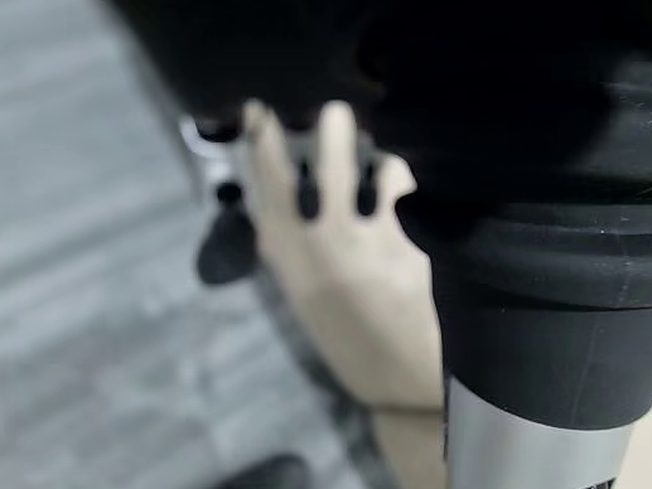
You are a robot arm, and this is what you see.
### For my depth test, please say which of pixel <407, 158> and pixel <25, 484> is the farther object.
pixel <25, 484>

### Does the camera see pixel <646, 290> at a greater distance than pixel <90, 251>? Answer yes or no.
no

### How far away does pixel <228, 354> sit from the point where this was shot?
around 60.2 centimeters

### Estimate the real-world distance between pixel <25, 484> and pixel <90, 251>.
around 33.0 centimeters

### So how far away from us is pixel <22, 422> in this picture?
around 54.5 centimeters

